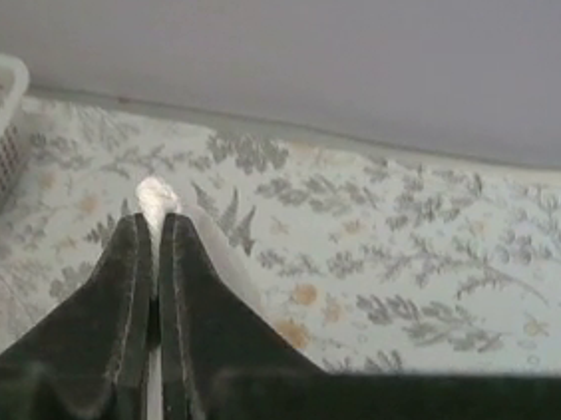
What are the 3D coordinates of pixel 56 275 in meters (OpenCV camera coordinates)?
(-0.199, 0.059, 0.684)

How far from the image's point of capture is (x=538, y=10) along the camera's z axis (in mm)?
551

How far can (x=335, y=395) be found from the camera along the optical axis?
35mm

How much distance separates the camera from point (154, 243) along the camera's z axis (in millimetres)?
125

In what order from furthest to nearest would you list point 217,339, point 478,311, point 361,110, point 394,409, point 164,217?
1. point 361,110
2. point 478,311
3. point 164,217
4. point 217,339
5. point 394,409

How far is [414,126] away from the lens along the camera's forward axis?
69.5 centimetres

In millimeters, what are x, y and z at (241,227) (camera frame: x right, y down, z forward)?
(-35, 15, 679)

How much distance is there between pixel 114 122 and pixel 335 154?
0.227m

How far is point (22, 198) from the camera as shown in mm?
738

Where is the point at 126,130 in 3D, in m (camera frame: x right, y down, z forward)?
(-0.153, -0.079, 0.760)

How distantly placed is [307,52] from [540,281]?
25.0 cm

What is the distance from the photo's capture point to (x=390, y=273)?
0.635 m

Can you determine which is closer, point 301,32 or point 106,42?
point 301,32

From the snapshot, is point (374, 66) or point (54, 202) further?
point (54, 202)

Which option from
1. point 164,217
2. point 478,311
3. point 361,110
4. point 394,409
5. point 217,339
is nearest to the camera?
point 394,409

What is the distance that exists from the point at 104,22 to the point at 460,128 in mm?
330

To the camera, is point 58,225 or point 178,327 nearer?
point 178,327

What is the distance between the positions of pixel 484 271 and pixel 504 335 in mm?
51

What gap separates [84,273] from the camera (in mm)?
680

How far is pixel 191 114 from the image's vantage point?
762mm

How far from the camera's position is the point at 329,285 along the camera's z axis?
638 millimetres

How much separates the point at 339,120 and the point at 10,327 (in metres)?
0.344

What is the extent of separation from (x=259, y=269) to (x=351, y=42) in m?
0.198
